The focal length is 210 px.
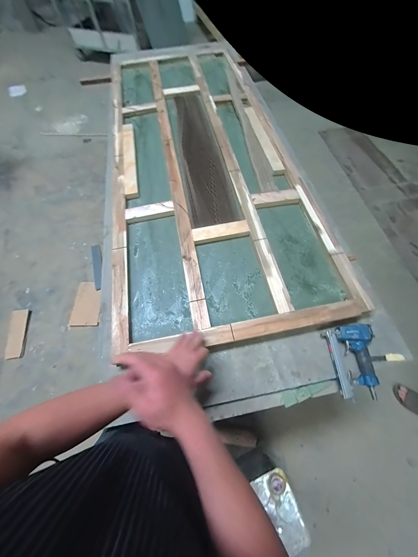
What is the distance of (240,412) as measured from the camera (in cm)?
61.1

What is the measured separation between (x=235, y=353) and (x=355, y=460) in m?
1.292

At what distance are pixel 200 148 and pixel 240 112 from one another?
15.62 inches

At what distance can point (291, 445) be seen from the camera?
1.166 m

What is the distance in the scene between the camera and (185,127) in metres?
1.128

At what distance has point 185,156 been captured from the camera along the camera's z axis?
101.3 centimetres

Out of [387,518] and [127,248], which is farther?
[387,518]

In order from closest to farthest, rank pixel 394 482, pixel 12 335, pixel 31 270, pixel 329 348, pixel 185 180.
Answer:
1. pixel 329 348
2. pixel 185 180
3. pixel 394 482
4. pixel 12 335
5. pixel 31 270

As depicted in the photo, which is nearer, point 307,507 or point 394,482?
point 307,507

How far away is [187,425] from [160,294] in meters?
0.468

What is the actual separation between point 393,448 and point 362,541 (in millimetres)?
476

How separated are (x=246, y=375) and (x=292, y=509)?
0.626 meters

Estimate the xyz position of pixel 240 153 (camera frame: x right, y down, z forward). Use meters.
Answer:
(0.150, -0.592, 1.007)

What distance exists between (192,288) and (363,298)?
0.557 m

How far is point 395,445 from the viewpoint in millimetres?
1191

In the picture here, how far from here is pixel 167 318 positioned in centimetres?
69.1

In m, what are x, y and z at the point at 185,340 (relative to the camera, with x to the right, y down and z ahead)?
(-0.061, 0.162, 0.553)

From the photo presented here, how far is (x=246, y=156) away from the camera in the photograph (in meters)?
1.001

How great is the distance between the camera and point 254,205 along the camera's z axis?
0.861 metres

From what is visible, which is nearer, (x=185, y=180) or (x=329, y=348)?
(x=329, y=348)

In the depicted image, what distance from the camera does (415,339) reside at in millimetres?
1555

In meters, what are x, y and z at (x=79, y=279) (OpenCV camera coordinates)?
(-1.026, 0.005, 1.684)

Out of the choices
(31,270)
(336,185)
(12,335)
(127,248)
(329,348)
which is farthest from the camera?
(336,185)
